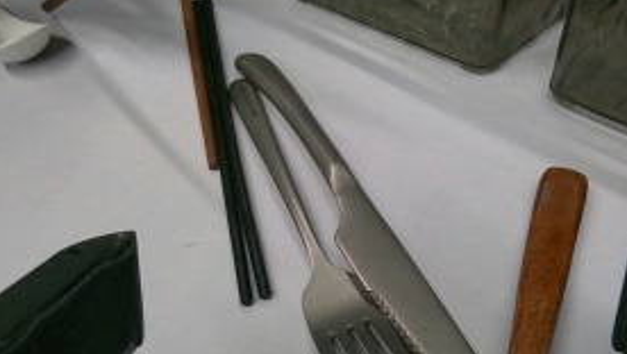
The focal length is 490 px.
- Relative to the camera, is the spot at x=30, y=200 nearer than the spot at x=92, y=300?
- No
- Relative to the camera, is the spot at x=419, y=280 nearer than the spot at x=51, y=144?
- Yes
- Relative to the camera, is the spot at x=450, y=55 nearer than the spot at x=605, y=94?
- No
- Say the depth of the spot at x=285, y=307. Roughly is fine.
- 17 centimeters
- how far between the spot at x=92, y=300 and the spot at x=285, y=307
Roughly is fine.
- 10 centimeters
